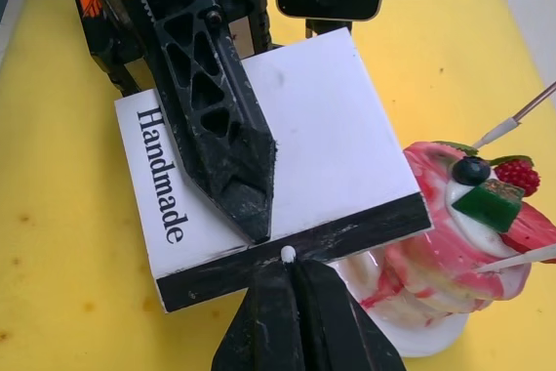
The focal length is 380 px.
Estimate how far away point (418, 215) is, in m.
0.113
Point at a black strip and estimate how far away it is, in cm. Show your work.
Location: (352, 233)
Opposite edges: (162, 297), (425, 209)
Span in pixels = √((425 - 162)² + (297 - 209)²) = 277 px
Physical span ≈ 8.3 cm
Distance from the camera = focal length × physical span / span in pixels = 380 × 8.3 / 277 = 11.4 cm
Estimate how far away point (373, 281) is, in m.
0.183
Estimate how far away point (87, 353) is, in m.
0.148
